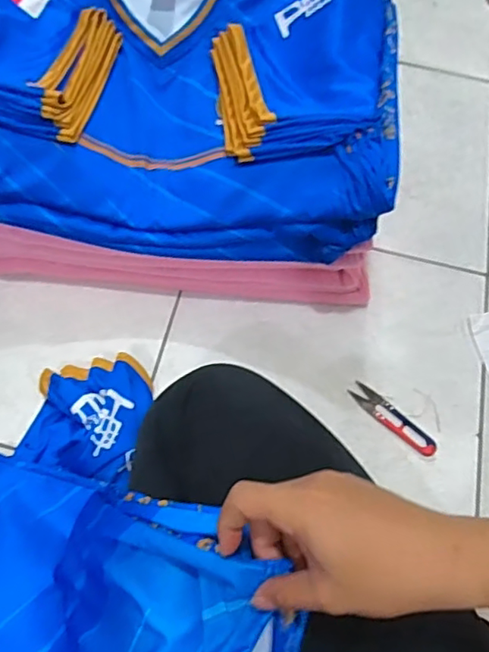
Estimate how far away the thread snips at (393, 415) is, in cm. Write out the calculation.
Endpoints: (351, 389), (433, 456)
Physical size ≈ 12.6 cm
Size in pixels = √((433 - 351)² + (456 - 389)²) = 106 px
Focal length ≈ 570 px
Depth = focal length · physical size / size in pixels = 570 · 12.6 / 106 = 67.8 cm
